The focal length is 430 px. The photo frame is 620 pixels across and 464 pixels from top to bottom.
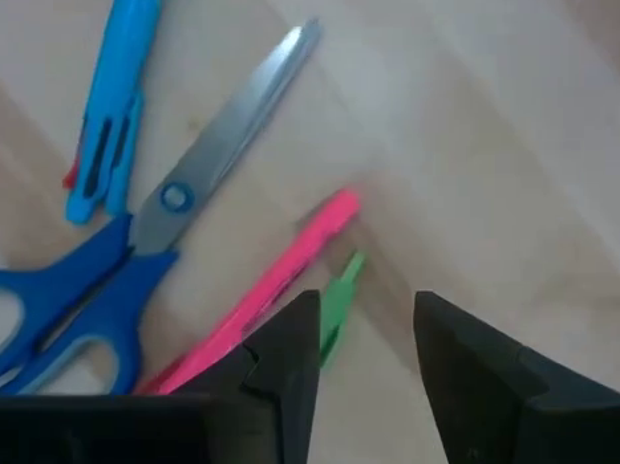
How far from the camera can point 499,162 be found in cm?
15.6

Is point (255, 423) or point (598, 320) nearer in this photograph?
point (255, 423)

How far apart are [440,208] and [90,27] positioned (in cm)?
14.2

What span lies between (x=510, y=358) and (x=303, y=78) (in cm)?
12.2

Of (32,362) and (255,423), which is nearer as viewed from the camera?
(255,423)

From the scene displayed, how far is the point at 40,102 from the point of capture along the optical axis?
15.7cm

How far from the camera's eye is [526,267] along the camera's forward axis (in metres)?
0.16

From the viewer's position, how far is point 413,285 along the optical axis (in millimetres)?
157

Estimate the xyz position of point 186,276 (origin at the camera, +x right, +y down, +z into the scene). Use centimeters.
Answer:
(-4.4, 1.6, 15.8)

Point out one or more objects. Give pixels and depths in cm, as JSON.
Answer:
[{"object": "pink pen", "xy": [256, 297], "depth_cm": 15.2}]

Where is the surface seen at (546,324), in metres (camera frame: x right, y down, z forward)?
(0.088, 0.034, 0.156)

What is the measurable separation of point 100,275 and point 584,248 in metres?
0.17

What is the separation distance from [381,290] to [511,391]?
0.10 metres

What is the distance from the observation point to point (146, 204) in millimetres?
152

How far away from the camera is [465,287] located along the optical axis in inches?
6.16

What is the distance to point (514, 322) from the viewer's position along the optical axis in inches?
6.16

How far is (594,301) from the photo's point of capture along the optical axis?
15.6 centimetres
